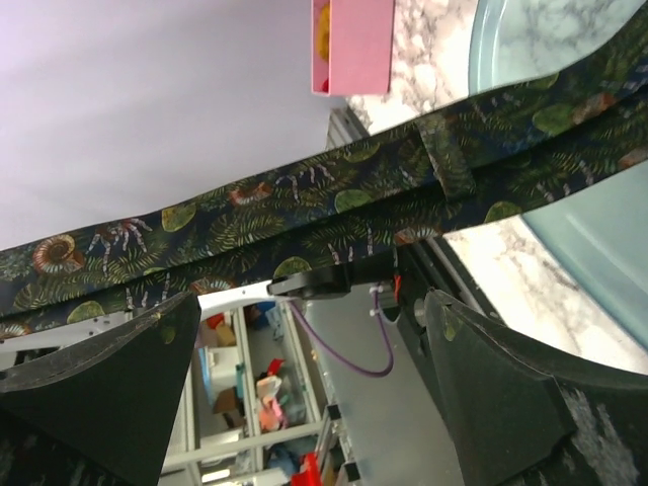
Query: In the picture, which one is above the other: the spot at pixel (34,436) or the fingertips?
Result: In the picture, the fingertips are above the spot at pixel (34,436).
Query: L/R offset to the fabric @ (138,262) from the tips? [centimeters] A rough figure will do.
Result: Approximately 7 cm to the left.
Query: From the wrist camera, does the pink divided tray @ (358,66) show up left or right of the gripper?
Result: It's right for the pink divided tray @ (358,66).
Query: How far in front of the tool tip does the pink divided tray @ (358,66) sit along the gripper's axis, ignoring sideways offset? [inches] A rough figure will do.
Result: 14 in.
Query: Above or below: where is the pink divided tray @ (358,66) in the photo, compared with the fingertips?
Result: In the photo, the pink divided tray @ (358,66) is above the fingertips.
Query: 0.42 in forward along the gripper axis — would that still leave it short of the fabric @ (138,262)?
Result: Yep
